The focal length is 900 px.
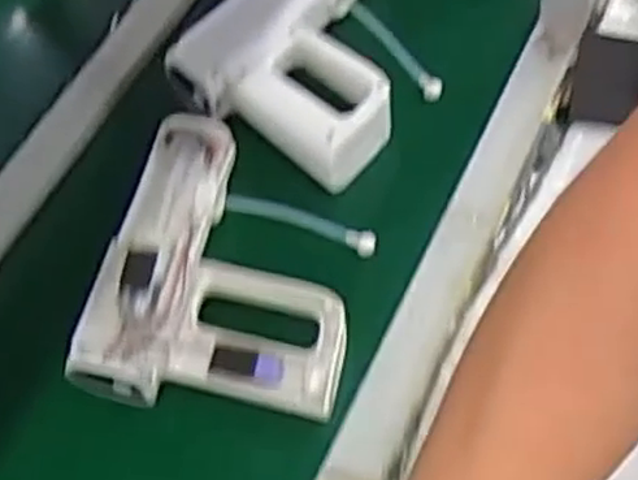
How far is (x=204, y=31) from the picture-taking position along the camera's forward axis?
0.74 metres

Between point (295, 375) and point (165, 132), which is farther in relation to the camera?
point (165, 132)

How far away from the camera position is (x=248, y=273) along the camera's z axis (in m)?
0.66

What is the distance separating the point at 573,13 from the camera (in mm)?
758

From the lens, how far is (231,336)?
623 mm

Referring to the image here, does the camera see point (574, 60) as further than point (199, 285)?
Yes

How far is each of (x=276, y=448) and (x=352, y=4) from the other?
1.299 ft

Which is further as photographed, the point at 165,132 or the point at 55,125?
the point at 55,125

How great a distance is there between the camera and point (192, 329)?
2.107ft

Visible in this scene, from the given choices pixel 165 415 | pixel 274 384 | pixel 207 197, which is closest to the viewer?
pixel 274 384

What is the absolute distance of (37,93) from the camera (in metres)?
1.00

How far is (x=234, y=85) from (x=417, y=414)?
30.3 cm

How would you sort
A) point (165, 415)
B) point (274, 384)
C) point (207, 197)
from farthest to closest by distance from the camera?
point (165, 415), point (207, 197), point (274, 384)

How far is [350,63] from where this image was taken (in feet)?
2.39

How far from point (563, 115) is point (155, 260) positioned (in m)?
0.35

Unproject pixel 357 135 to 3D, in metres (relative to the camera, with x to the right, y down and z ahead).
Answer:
(0.030, -0.080, 0.687)

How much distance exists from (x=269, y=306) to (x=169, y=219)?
3.92 inches

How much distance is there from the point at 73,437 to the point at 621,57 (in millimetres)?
560

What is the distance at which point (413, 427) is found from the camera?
0.60 meters

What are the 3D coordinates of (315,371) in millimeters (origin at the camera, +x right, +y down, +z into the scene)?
(-3, 90, 617)

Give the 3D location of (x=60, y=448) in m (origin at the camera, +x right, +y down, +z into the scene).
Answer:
(-0.213, 0.171, 0.758)

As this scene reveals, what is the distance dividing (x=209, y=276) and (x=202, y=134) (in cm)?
12.5

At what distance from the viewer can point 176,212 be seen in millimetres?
680
